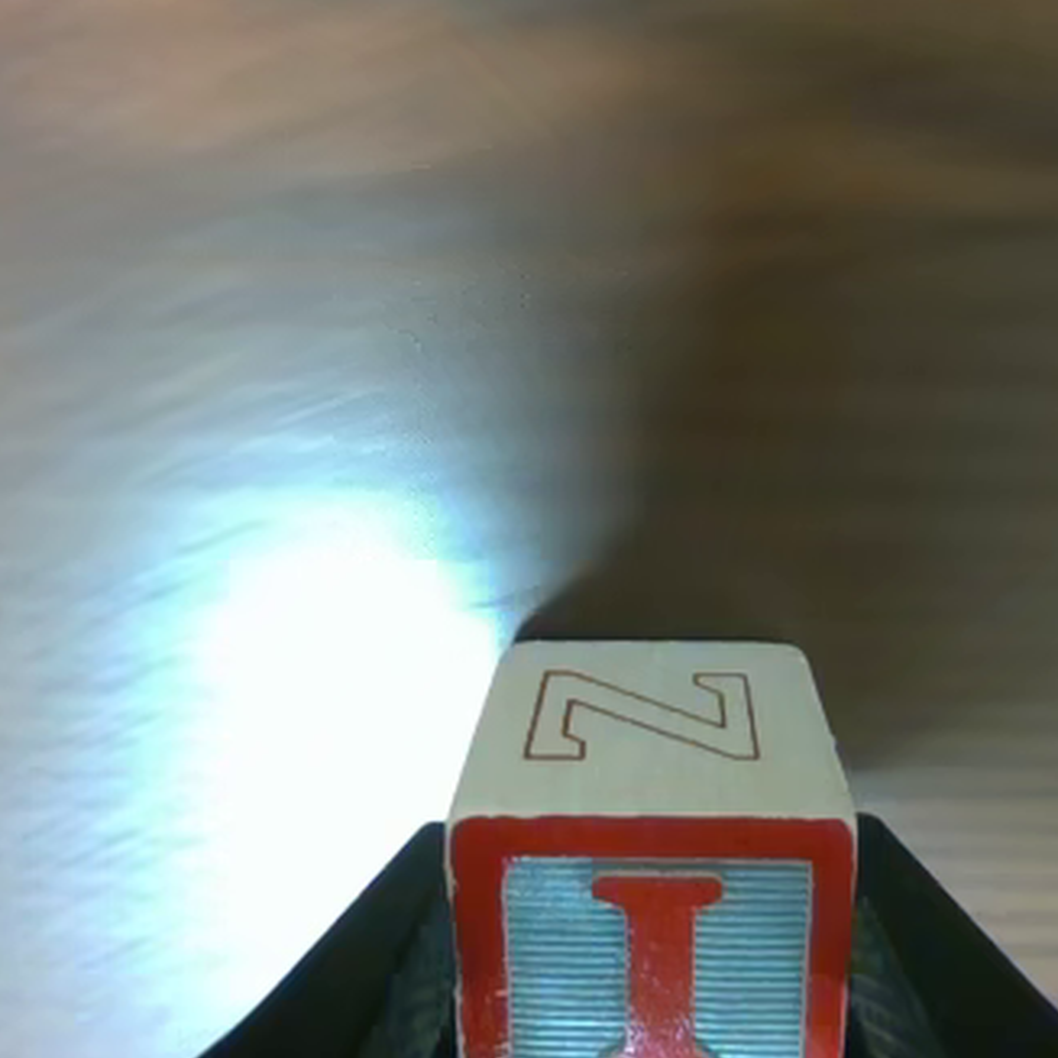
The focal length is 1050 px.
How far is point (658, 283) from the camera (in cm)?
9.4
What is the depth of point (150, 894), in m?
0.117
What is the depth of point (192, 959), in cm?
11.9
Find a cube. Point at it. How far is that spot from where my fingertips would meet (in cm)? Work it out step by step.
Where the fingertips would meet: at (632, 901), depth ~ 9.5 cm
Cube: at (655, 807), depth ~ 7.4 cm
Forward = object depth - fingertip depth = 7.4 - 9.5 = -2.1 cm
Right of the fingertips ~ 0.2 cm
Down from the fingertips ~ -1.4 cm
Straight-line distance = sqrt(forward**2 + right**2 + down**2) = sqrt((-2.1)**2 + 0.2**2 + (-1.4)**2) = 2.5 cm
